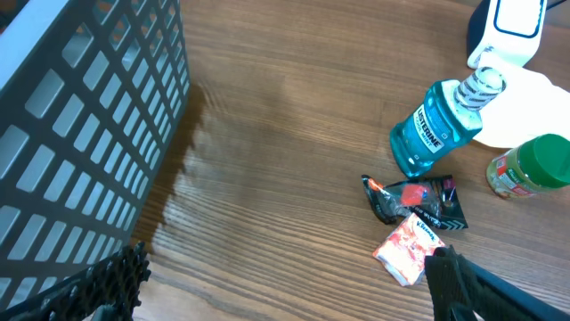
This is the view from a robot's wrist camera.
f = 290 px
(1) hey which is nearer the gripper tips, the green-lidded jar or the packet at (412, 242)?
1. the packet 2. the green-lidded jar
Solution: 1.
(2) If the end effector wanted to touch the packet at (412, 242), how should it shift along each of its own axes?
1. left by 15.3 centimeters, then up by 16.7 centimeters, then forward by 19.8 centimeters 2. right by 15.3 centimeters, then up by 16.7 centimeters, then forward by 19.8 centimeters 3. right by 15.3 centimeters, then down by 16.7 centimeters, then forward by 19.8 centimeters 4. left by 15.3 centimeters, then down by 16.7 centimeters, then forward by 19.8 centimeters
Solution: 3.
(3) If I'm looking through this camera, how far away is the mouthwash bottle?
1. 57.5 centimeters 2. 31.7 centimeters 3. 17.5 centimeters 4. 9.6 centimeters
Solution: 2.
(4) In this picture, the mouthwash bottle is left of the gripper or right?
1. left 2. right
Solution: 2.
